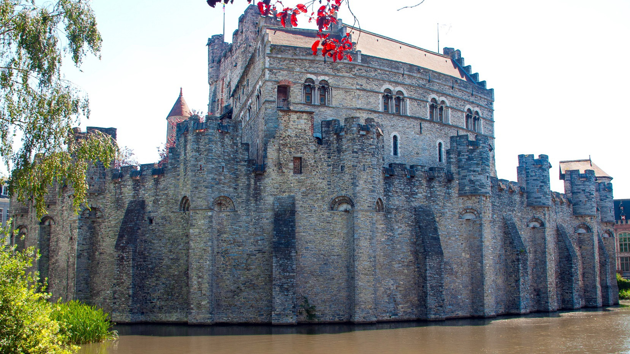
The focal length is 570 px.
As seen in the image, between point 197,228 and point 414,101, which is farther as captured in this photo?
point 414,101

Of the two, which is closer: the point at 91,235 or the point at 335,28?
the point at 91,235

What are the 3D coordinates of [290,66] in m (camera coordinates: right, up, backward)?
(-1.29, 5.79, -30.05)

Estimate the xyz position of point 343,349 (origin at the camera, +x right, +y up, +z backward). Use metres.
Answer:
(0.83, -5.10, -17.02)

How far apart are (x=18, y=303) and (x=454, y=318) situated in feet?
60.6

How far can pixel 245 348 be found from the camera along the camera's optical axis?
1708 cm

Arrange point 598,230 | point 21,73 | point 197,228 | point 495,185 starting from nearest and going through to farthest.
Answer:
point 21,73
point 197,228
point 495,185
point 598,230

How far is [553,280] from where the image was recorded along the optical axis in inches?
1247

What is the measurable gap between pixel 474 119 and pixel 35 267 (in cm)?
2738

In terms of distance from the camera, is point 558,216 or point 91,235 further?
point 558,216

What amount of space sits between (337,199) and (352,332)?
5.77 meters

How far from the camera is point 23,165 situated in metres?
13.4

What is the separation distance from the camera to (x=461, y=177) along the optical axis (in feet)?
89.8

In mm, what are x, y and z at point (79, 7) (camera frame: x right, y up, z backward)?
(-5876, 4221, -14219)

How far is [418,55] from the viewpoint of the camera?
37.9m

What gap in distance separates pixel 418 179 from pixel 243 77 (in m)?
13.8

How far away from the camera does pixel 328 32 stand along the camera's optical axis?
32.9 m

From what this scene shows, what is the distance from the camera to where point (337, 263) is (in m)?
23.4

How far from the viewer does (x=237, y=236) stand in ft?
76.6

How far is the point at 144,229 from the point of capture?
2427cm

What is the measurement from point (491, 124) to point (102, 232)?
1022 inches

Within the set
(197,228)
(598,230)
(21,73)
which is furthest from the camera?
(598,230)

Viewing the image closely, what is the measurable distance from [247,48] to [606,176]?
27.9 m
